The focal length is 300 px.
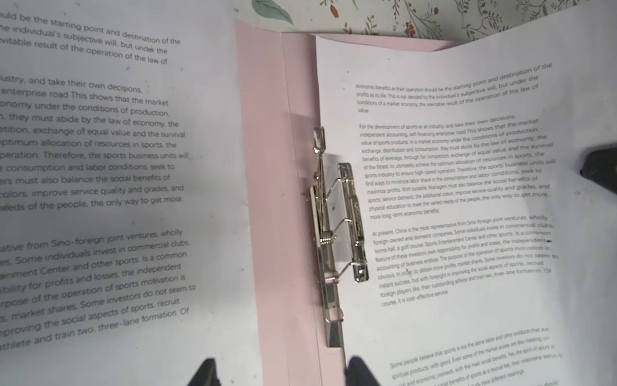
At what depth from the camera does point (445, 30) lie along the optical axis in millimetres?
319

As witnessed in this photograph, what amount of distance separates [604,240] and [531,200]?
0.177ft

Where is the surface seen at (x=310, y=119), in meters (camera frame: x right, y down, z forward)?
(0.000, -0.047, 0.212)

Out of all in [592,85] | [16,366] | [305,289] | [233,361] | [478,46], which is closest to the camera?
[16,366]

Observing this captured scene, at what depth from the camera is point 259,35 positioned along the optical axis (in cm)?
20.5

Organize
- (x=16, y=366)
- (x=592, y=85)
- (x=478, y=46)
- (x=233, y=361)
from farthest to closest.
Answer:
(x=478, y=46), (x=592, y=85), (x=233, y=361), (x=16, y=366)

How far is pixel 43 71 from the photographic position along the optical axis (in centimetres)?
13.7

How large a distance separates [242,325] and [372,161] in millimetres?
135

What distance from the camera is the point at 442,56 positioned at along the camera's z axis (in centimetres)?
26.0

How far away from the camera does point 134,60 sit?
0.159m

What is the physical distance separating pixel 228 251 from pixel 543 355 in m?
0.261

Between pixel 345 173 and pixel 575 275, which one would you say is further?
pixel 575 275

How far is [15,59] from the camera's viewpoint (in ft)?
0.433

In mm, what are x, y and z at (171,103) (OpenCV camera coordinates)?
(-77, -47, 165)

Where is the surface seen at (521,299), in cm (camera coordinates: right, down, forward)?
(16.6, 7.9, 25.3)

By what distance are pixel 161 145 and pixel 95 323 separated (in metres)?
0.087

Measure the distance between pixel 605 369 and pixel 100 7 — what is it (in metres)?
0.435

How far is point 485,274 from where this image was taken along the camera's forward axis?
9.62 inches

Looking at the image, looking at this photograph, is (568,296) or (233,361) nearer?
(233,361)

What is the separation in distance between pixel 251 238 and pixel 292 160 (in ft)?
0.181

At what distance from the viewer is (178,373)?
0.476 feet

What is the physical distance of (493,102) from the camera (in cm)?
25.4

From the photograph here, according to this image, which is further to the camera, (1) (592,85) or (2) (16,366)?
(1) (592,85)
